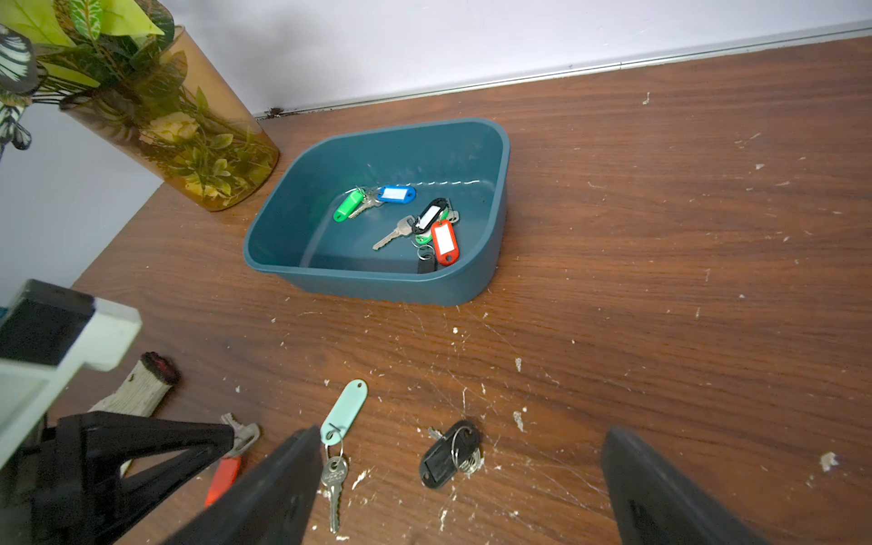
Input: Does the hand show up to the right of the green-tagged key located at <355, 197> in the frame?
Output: Yes.
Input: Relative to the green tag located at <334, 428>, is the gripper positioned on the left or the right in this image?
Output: Right.
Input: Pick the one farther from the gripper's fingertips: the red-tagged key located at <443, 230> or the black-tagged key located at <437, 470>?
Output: The red-tagged key.
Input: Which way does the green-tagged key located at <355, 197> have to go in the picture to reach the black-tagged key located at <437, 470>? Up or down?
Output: Down.
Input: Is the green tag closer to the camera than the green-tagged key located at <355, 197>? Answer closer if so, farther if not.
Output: Closer.
